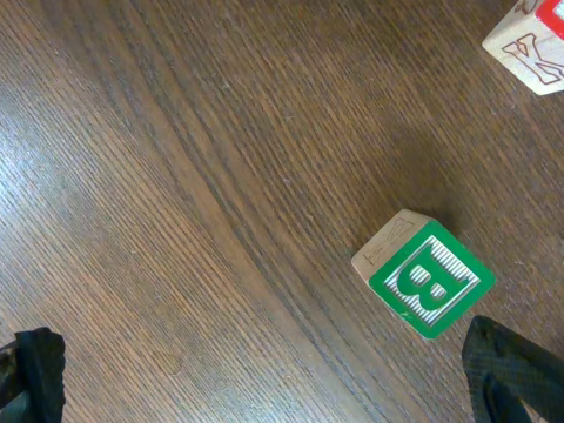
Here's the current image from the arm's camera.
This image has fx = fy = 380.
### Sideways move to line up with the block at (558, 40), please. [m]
right: 0.118 m

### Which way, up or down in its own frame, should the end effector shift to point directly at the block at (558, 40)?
up

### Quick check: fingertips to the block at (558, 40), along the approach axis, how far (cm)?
8.9 cm

